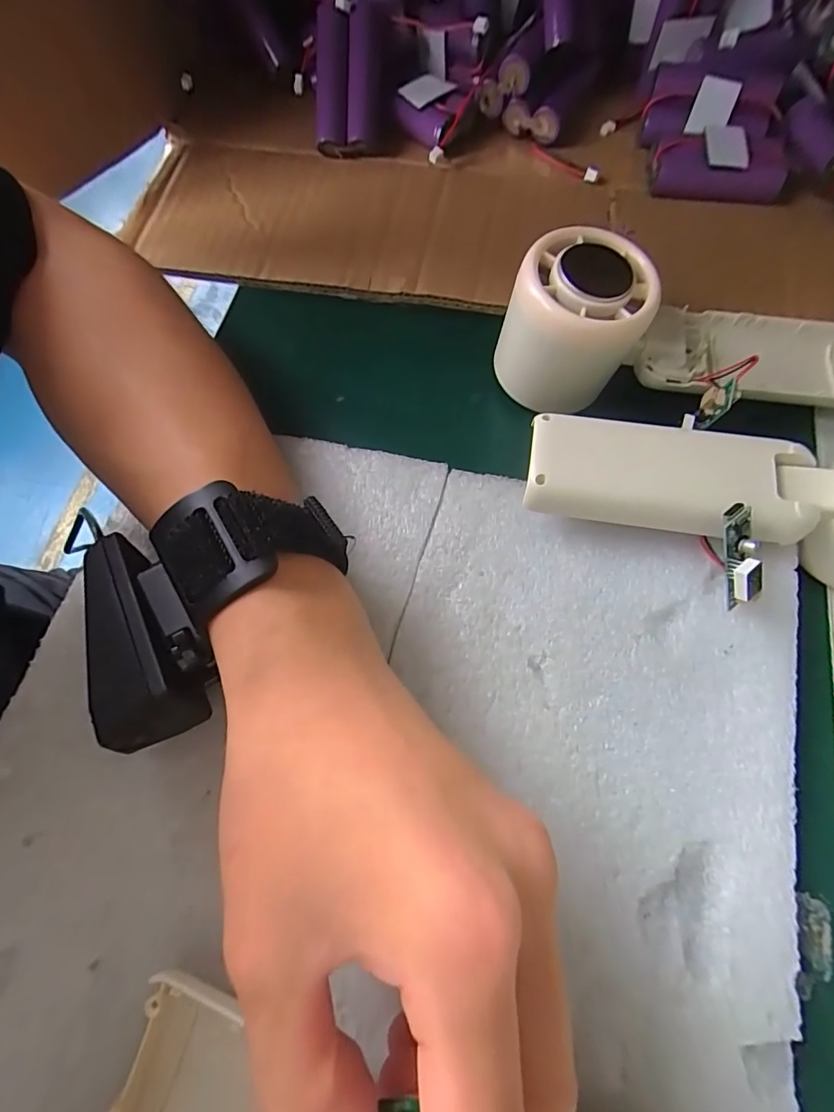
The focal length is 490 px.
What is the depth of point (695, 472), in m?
0.179
